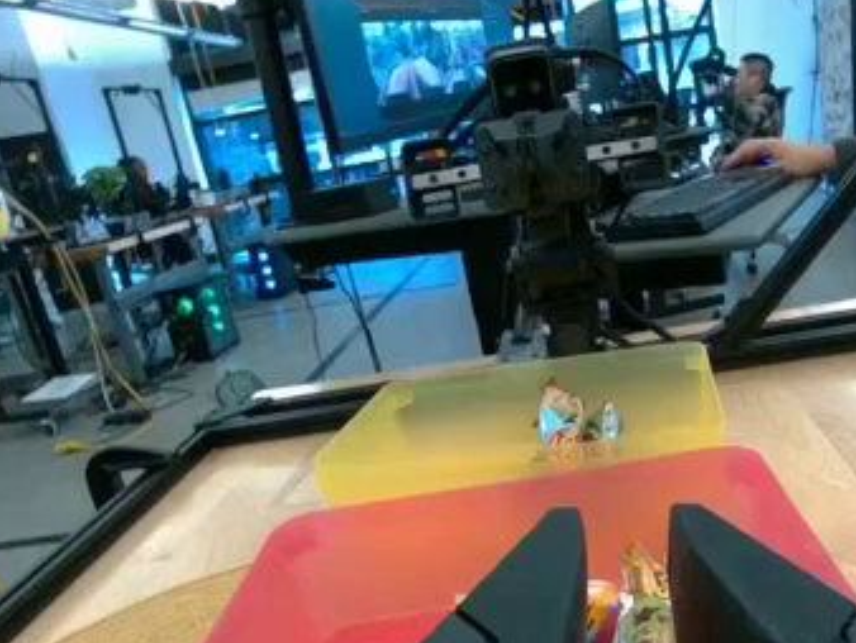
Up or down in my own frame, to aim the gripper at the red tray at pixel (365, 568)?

down

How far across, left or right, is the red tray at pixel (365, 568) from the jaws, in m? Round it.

0.11 m left

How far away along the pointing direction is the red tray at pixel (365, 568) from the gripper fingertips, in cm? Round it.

29 cm

